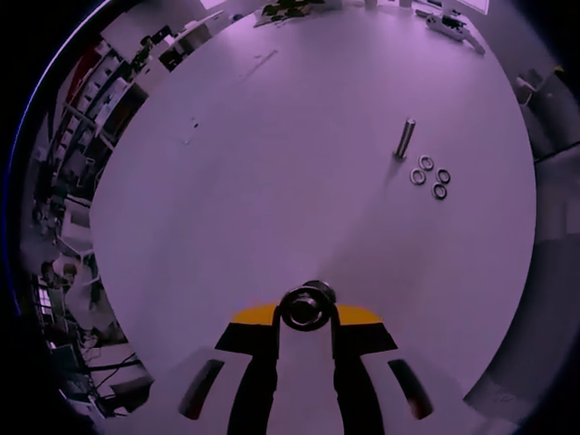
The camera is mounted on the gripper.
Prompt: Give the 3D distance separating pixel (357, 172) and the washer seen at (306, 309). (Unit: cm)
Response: about 14.8 centimetres

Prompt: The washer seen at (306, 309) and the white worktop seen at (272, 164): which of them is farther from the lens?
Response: the white worktop

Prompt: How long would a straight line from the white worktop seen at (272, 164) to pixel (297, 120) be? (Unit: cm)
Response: about 7.3 centimetres

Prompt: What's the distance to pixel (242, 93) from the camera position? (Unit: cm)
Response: about 27.3 centimetres

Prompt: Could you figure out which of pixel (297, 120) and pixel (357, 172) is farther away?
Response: pixel (297, 120)

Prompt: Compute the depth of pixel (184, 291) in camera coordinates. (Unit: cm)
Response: about 21.1 centimetres

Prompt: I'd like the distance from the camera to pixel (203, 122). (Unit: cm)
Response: about 27.9 centimetres

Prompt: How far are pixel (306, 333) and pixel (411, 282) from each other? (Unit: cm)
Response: about 11.5 centimetres

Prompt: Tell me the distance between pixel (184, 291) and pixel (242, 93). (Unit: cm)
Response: about 33.2 centimetres

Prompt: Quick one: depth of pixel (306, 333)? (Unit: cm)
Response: about 17.0 centimetres

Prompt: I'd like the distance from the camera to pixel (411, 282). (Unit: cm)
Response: about 15.8 centimetres

